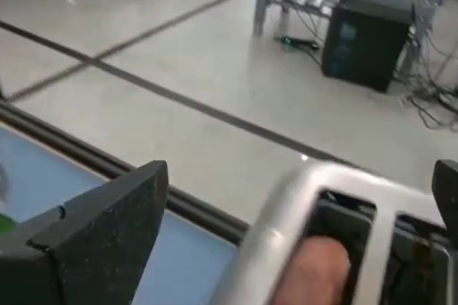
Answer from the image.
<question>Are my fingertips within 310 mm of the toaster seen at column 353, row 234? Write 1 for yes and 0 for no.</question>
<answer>1</answer>
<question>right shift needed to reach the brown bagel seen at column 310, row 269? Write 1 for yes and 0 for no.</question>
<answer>1</answer>
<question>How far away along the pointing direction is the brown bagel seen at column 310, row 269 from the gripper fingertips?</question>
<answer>3.3 cm</answer>
